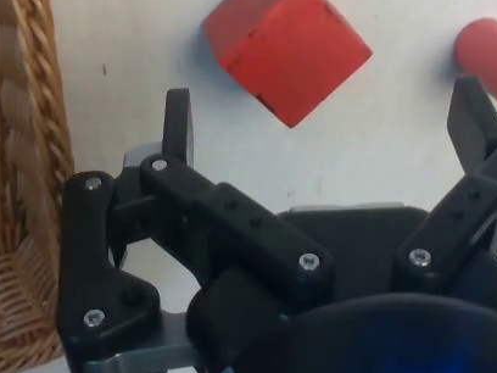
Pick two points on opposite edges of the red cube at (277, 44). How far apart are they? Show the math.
Actual size ≈ 4.8 cm
Edge pixels: (237, 81), (325, 0)
Size in pixels = sqrt((325 - 237)^2 + (81 - 0)^2) = 120 px
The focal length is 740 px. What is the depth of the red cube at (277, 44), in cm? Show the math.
Distance from the camera = focal length * actual size / size in pixels = 740 * 4.8 / 120 = 29.6 cm
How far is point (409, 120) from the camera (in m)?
0.398
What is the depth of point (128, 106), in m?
0.365
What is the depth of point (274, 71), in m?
0.314
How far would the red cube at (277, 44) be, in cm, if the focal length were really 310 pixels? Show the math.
Distance from the camera = focal length * actual size / size in pixels = 310 * 4.8 / 120 = 12.4 cm
